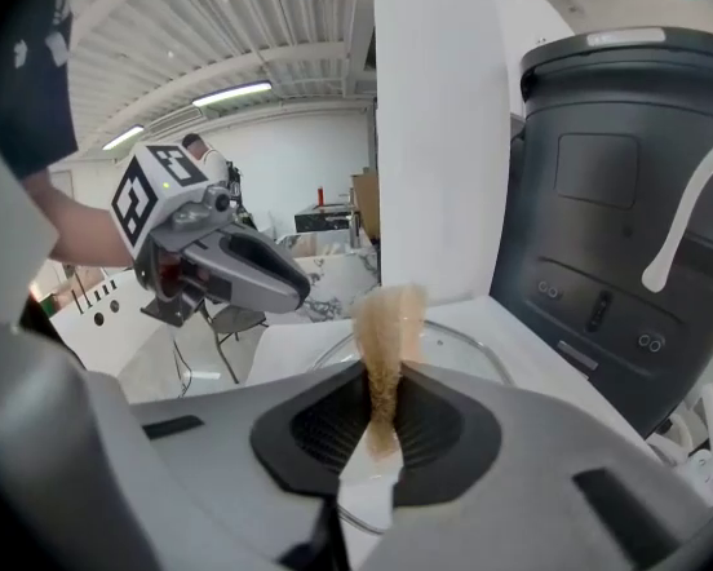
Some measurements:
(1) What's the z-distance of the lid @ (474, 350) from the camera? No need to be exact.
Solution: 11 in
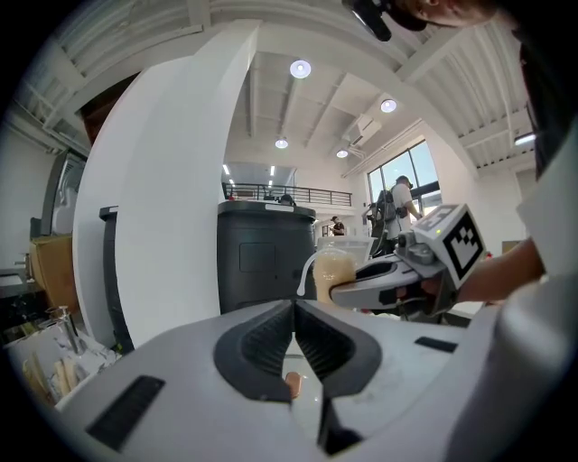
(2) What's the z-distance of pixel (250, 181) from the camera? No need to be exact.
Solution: 237 in
